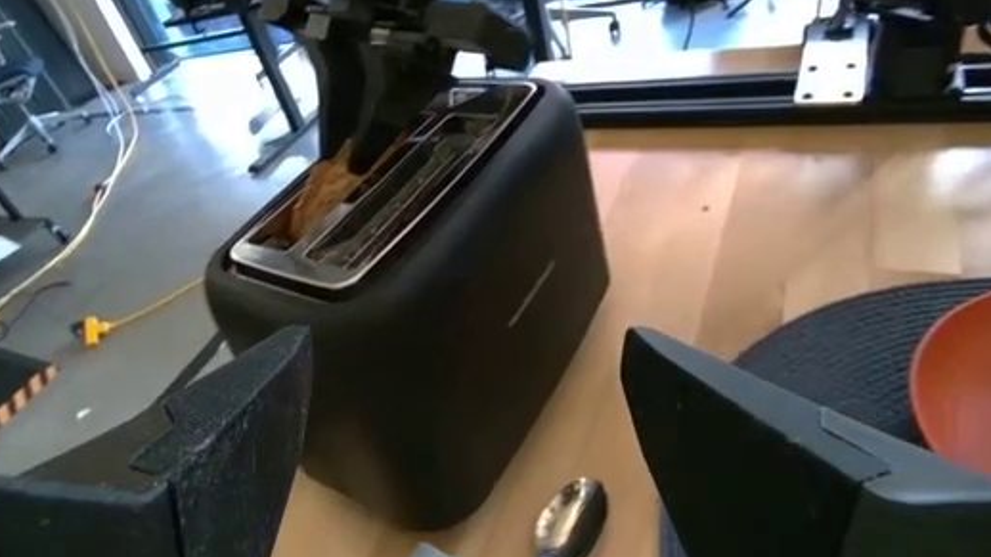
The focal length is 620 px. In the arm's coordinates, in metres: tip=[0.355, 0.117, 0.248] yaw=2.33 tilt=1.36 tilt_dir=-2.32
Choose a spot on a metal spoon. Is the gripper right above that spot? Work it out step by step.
Metal spoon: at (569, 525)
Where the gripper would land: below the picture
Error right in the picture ≈ 0.007 m
Error up in the picture ≈ 0.109 m
Picture right, in the arm's axes = (cos(yaw), sin(yaw)) = (cos(2.33), sin(2.33)) = (-0.688, 0.725)
Picture up, in the arm's axes = (-sin(yaw), cos(yaw)) = (-0.725, -0.688)
Move = error right × picture right + error up × picture up = 0.007 × (-0.688, 0.725) + 0.109 × (-0.725, -0.688) = (-0.084, -0.070) m
New position = tip + move = (0.355, 0.117) + (-0.084, -0.070) = (0.271, 0.047) m
Distance to move = √((-0.084)² + (-0.070)²) = 0.109 m
Lined up (within 0.02 m)? 0.109 ≥ 0.02, so no
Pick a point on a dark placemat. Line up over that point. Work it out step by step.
Dark placemat: at (833, 356)
Where the gripper would land: below the picture
Error right in the picture ≈ 0.182 m
Error up in the picture ≈ 0.189 m
Picture right, in the arm's axes = (cos(yaw), sin(yaw)) = (cos(2.33), sin(2.33)) = (-0.688, 0.725)
Picture up, in the arm's axes = (-sin(yaw), cos(yaw)) = (-0.725, -0.688)
Move = error right × picture right + error up × picture up = 0.182 × (-0.688, 0.725) + 0.189 × (-0.725, -0.688) = (-0.262, 0.002) m
New position = tip + move = (0.355, 0.117) + (-0.262, 0.002) = (0.093, 0.119) m
Distance to move = √((-0.262)² + 0.002²) = 0.262 m
Already lined up (within 0.02 m)? 0.262 ≥ 0.02, so no
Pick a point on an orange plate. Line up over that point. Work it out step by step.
Orange plate: at (965, 351)
Where the gripper would land: below the picture
Error right in the picture ≈ 0.235 m
Error up in the picture ≈ 0.165 m
Picture right, in the arm's axes = (cos(yaw), sin(yaw)) = (cos(2.33), sin(2.33)) = (-0.688, 0.725)
Picture up, in the arm's axes = (-sin(yaw), cos(yaw)) = (-0.725, -0.688)
Move = error right × picture right + error up × picture up = 0.235 × (-0.688, 0.725) + 0.165 × (-0.725, -0.688) = (-0.281, 0.057) m
New position = tip + move = (0.355, 0.117) + (-0.281, 0.057) = (0.074, 0.174) m
Distance to move = √((-0.281)² + 0.057²) = 0.287 m
Already lined up (within 0.02 m)? 0.287 ≥ 0.02, so no
